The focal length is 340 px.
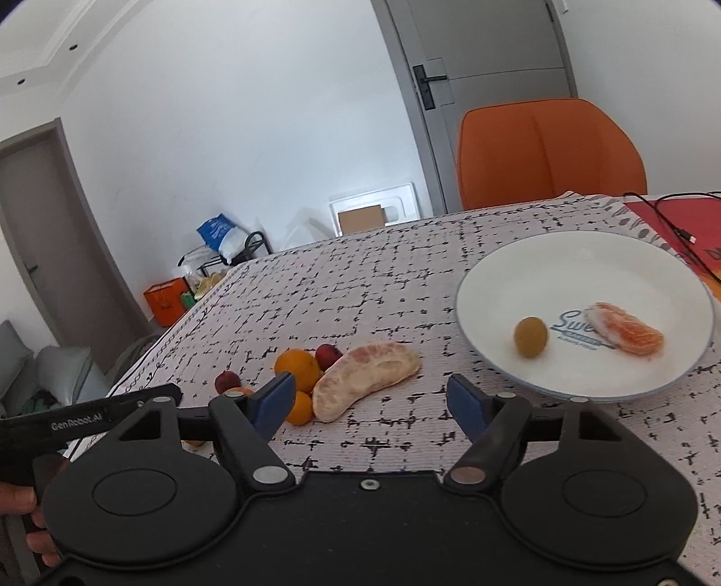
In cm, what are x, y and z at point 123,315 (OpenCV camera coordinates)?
(-204.0, 14.8, 222.9)

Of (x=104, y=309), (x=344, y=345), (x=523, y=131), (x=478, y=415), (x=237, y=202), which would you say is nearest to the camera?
(x=478, y=415)

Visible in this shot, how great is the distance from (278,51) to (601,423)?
1.944 m

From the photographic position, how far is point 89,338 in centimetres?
187.1

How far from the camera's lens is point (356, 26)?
4.138 feet

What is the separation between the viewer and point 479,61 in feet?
4.111

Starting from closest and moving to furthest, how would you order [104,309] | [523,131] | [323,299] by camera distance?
[323,299] → [523,131] → [104,309]

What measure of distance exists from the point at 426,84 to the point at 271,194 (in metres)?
1.060

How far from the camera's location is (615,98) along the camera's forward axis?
88.5 cm

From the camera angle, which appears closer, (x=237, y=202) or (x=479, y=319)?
(x=479, y=319)

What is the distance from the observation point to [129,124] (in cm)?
167.2

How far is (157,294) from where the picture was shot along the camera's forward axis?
2224 millimetres

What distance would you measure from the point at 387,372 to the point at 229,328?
245 millimetres

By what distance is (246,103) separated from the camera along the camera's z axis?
1.559 metres

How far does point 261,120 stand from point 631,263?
1.867 meters

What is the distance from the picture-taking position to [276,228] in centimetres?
195.3

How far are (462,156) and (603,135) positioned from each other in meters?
0.369

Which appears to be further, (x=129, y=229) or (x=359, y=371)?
(x=129, y=229)

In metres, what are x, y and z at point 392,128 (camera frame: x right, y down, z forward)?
(0.109, -0.848, 1.535)

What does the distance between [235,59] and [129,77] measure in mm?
931

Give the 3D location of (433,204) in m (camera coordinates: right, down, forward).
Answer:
(0.327, -0.487, 1.693)

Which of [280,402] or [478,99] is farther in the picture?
[478,99]

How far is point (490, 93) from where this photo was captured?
1.329m
